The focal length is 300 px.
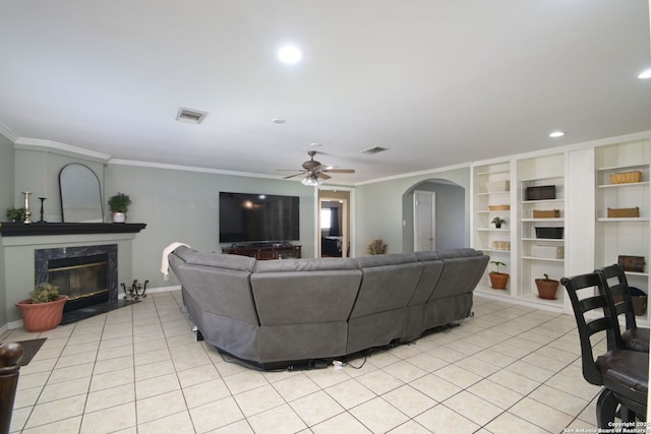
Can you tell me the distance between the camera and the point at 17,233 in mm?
3719

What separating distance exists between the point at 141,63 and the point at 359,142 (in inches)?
106

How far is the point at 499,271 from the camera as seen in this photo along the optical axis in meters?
5.49

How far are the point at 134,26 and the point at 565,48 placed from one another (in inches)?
104

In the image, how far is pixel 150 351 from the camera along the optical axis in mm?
3102

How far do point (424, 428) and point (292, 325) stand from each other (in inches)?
47.9

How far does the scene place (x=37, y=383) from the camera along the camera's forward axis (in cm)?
246

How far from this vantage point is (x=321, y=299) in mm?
2545

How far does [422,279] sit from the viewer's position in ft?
10.1

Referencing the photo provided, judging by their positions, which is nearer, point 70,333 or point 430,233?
point 70,333

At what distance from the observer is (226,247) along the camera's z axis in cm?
629

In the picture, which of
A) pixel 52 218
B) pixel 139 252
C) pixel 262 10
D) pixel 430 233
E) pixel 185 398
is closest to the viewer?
pixel 262 10

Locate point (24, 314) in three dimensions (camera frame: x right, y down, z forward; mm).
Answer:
(-3539, 1150, 3582)

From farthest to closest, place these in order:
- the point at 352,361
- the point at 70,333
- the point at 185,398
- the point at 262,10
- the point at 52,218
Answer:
1. the point at 52,218
2. the point at 70,333
3. the point at 352,361
4. the point at 185,398
5. the point at 262,10

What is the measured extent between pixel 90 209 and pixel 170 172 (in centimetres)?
144

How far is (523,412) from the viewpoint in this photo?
211 cm

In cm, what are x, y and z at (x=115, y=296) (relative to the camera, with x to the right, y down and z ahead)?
(-346, 131, 501)

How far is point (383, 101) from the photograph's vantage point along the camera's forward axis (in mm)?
2795

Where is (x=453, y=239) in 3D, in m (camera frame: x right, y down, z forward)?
(3.43, 0.60, 8.18)

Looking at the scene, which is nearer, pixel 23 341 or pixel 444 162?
pixel 23 341

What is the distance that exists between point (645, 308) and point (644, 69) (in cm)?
323

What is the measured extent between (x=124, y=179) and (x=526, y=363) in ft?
20.6

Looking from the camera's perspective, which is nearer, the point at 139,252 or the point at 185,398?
the point at 185,398
